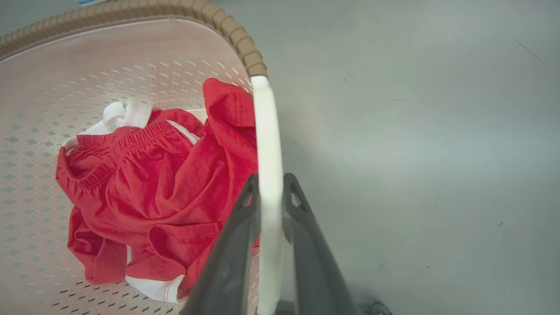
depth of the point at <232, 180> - 17.9 centimeters.
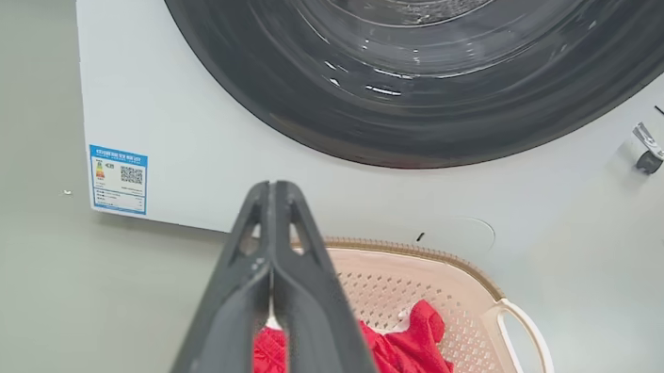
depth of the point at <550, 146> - 54.3 centimeters.
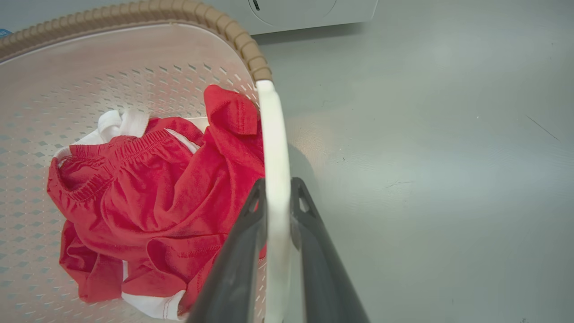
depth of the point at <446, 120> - 22.0 centimeters.
